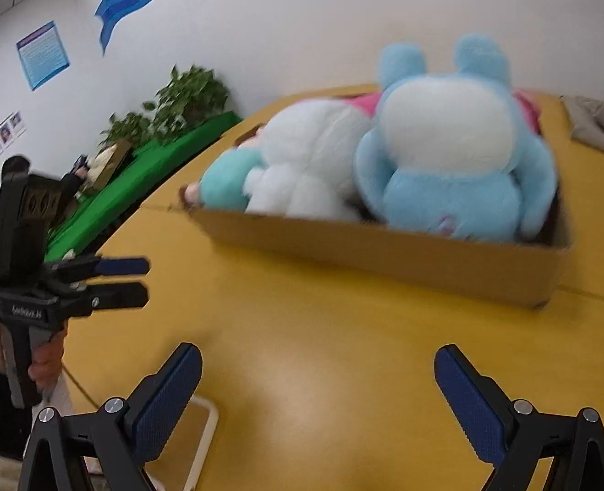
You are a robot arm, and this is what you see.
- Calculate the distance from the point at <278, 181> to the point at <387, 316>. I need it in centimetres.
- 16.6 cm.
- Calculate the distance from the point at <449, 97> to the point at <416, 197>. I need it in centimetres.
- 7.9 cm.
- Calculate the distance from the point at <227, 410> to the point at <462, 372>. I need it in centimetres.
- 20.0 cm.
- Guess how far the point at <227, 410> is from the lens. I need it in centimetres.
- 20.5 cm.
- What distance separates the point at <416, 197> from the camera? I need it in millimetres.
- 192 mm.
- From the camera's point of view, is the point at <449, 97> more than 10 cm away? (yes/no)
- Yes.
